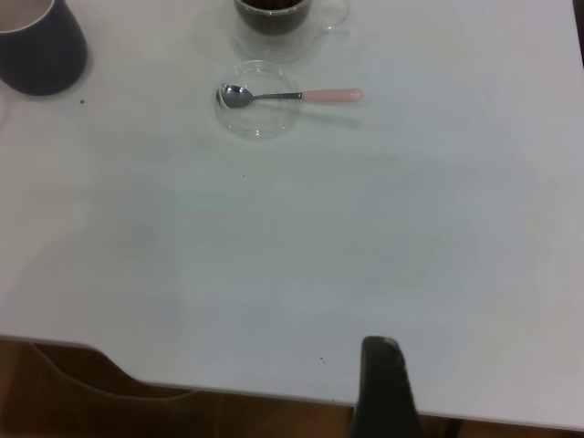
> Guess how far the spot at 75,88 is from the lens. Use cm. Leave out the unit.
57.2
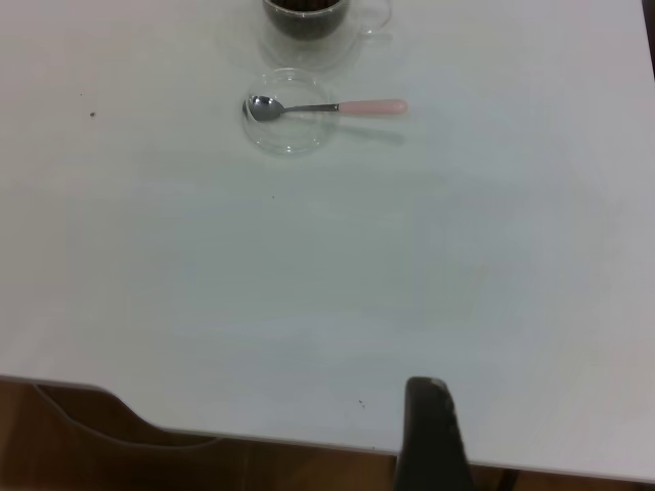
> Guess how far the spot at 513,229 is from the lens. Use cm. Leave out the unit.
52.1
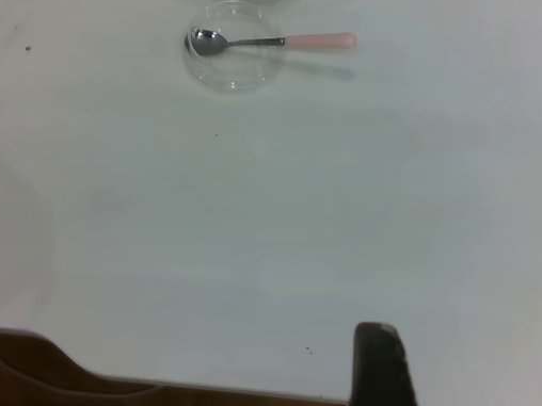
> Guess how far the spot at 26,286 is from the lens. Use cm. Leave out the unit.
47.8
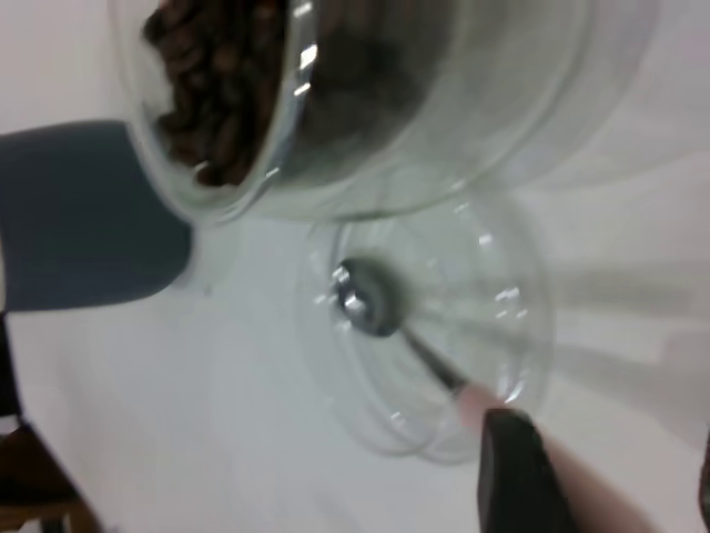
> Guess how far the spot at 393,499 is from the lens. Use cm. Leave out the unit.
24.2
